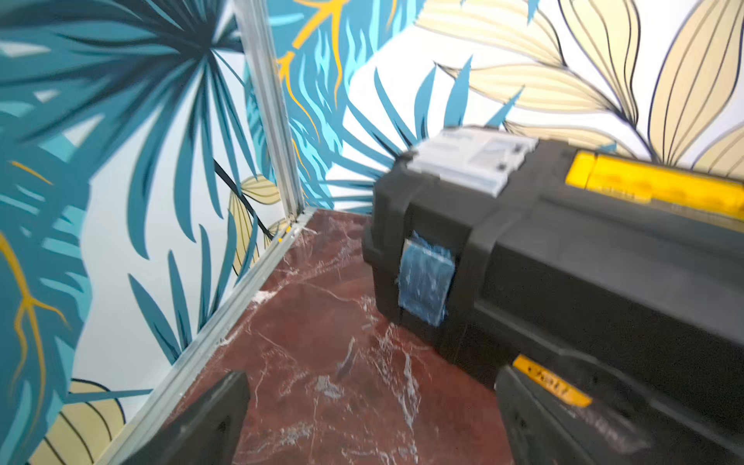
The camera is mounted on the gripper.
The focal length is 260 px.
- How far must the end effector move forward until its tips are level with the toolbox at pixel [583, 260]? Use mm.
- Around 68 mm.
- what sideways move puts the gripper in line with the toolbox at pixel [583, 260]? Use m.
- 0.126 m to the right.
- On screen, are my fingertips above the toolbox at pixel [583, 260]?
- No.
